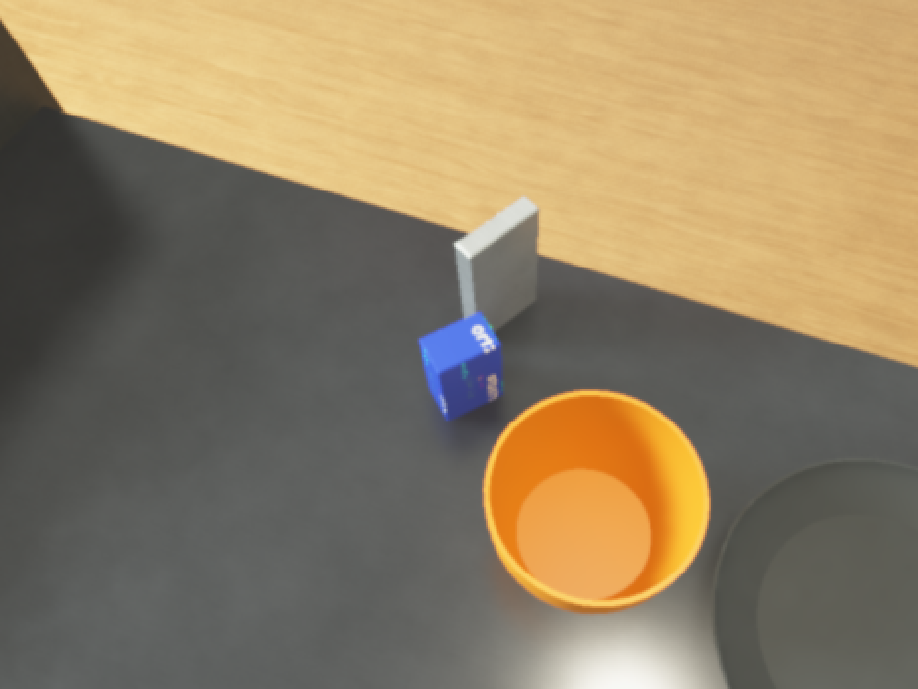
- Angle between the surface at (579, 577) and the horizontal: 0 deg
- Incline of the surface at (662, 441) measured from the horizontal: 86 deg
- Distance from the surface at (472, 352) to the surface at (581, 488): 3.5 inches
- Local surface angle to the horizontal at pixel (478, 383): 90 deg
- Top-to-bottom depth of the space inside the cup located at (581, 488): 2.4 inches
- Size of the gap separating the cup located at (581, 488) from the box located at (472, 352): 1.6 inches
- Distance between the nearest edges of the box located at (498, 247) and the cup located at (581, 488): 3.0 inches
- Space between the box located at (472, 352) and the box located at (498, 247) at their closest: 0.5 inches
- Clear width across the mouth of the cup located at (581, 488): 3.5 inches
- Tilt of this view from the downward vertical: 31 deg
